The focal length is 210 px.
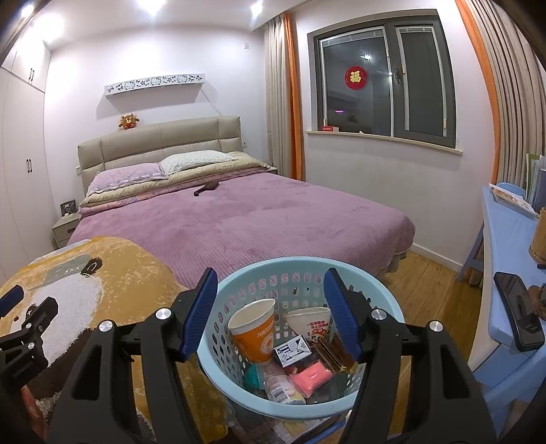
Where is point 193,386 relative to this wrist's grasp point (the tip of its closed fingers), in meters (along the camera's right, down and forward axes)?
(-0.099, 0.166, 0.059)

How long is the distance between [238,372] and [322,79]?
2.544 m

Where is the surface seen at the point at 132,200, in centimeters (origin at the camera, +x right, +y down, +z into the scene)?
(-106.5, -16.6, 133.8)

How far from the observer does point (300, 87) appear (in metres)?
2.064

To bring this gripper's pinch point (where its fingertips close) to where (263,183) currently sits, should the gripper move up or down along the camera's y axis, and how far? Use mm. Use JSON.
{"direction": "up", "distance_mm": 328}

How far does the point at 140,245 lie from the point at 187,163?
1.107m

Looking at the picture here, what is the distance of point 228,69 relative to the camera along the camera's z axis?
212.4cm

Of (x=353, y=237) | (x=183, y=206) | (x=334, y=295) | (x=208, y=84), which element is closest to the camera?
(x=334, y=295)

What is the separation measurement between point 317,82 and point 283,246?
213.7 cm

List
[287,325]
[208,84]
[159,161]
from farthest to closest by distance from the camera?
1. [208,84]
2. [159,161]
3. [287,325]

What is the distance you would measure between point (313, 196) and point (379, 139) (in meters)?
0.934

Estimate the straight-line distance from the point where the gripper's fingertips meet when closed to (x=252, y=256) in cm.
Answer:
56.4

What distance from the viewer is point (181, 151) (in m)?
2.009

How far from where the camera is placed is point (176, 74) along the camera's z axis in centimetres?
177.6

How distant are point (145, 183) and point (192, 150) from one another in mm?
836

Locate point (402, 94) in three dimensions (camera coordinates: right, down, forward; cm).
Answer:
(111.7, -109.3, 130.5)

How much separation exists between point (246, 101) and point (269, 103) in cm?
30.6

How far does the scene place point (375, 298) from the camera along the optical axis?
272 millimetres

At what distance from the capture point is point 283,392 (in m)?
0.243

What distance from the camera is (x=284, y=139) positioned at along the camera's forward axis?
7.746 ft

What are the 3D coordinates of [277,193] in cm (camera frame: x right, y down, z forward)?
(3.3, -18.5, 133.8)

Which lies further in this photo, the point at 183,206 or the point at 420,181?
the point at 420,181

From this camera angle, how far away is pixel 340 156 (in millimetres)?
1974

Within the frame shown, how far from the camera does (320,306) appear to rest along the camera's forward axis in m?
0.370

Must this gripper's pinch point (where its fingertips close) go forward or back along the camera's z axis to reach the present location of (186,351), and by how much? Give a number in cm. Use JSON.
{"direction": "back", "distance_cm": 6.3}

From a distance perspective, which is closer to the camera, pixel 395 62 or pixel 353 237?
pixel 353 237

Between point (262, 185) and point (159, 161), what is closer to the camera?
point (262, 185)
